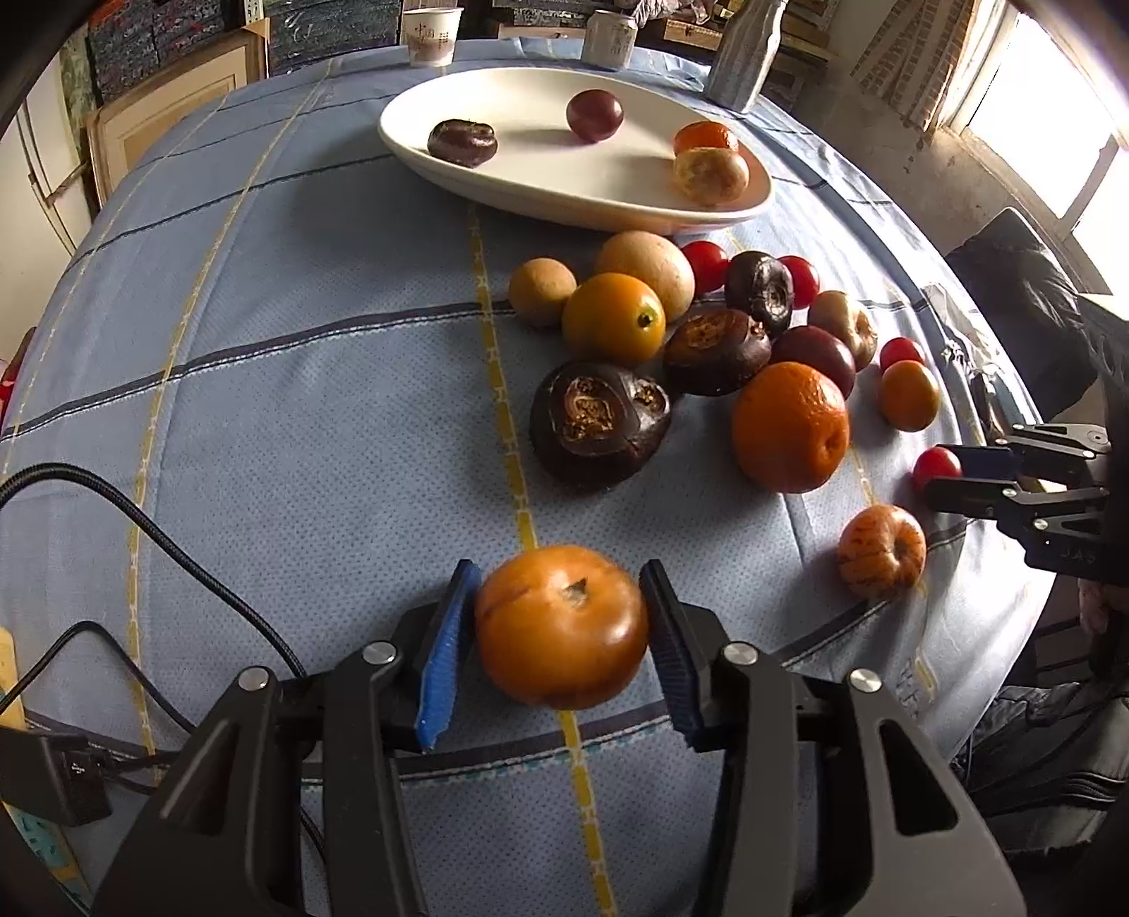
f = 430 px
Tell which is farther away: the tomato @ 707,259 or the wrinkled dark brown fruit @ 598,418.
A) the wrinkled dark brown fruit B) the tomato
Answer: B
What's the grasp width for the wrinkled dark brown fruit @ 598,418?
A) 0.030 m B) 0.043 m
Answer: B
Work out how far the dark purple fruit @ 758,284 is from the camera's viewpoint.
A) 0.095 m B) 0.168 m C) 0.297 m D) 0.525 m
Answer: B
